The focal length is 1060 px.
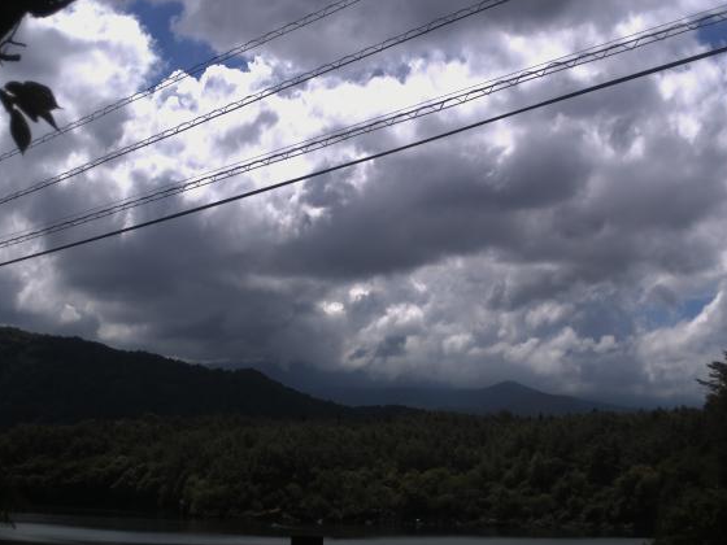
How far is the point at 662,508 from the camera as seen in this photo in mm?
28435

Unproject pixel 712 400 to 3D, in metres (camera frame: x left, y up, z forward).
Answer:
(-8.68, -3.19, 26.45)

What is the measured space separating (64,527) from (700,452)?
201ft

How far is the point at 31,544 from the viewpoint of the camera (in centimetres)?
5729

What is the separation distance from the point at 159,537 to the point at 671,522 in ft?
164

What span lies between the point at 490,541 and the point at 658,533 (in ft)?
162

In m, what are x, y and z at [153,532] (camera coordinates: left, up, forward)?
(15.17, -18.83, 76.03)

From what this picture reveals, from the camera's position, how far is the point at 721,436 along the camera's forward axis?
2584 centimetres

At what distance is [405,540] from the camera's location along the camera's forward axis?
75.4 m

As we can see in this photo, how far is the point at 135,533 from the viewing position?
7284 centimetres

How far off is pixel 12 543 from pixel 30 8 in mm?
57676

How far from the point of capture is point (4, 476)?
1231 inches

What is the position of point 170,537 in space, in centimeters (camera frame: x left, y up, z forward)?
(1290, -1776, 7033)

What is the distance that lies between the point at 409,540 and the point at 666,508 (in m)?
49.8

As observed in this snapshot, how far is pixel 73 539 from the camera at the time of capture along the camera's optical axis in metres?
64.0

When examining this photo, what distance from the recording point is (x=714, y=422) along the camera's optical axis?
26185 millimetres

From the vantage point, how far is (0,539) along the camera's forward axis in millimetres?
61782
